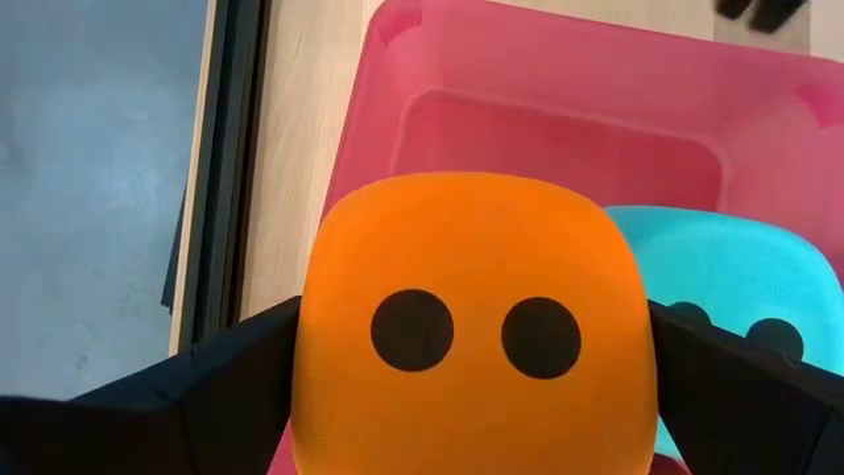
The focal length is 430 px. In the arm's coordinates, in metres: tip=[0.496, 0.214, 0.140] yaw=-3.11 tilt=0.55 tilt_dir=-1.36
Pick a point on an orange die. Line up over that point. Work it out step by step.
Orange die: pixel (475, 331)
Spot straight below the gripper: (465, 316)
Offset right in the picture ≈ 0.003 m
Offset up in the picture ≈ -0.003 m
Picture right, in the arm's axes = (cos(yaw), sin(yaw)) = (cos(-3.11), sin(-3.11)) = (-1.000, -0.032)
Picture up, in the arm's axes = (-sin(yaw), cos(yaw)) = (0.032, -1.000)
Move = offset right × picture right + offset up × picture up = 0.003 × (-1.000, -0.032) + (-0.003) × (0.032, -1.000) = (-0.003, 0.003) m
Target = tip + move = (0.496, 0.214) + (-0.003, 0.003) = (0.493, 0.217) m
Distance to move = √((-0.003)² + 0.003²) = 0.004 m
Already lined up (within 0.02 m)? 0.004 < 0.02, so yes
